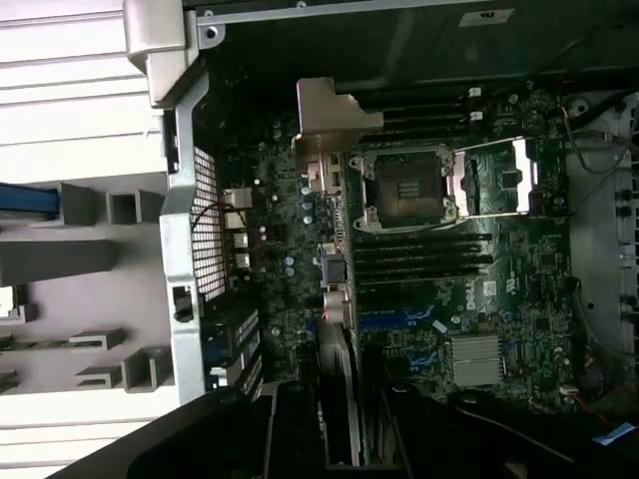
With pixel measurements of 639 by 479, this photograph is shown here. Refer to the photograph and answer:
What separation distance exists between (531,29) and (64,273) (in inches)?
15.17

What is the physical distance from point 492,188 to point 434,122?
0.259ft

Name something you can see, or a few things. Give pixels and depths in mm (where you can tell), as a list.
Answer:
- gpu [336, 300]
- CPU socket [404, 184]: 353 mm

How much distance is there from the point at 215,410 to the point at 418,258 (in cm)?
28.8

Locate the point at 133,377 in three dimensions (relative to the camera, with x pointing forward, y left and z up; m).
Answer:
(0.347, 0.165, -0.119)

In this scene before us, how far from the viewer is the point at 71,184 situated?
0.378m

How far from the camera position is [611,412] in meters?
0.353

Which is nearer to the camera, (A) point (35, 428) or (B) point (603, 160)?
(B) point (603, 160)

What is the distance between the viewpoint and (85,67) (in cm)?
37.7

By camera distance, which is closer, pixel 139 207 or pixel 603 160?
pixel 139 207

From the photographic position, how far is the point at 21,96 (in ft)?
1.254

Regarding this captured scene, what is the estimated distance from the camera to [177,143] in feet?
0.744

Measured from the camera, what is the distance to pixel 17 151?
38.5 cm

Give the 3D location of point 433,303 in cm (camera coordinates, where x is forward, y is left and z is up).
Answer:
(35.8, -10.5, -5.4)

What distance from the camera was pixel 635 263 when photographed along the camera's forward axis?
0.358 metres

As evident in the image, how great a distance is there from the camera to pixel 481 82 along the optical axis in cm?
34.6

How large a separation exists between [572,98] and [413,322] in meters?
0.257

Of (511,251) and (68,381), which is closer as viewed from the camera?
(511,251)
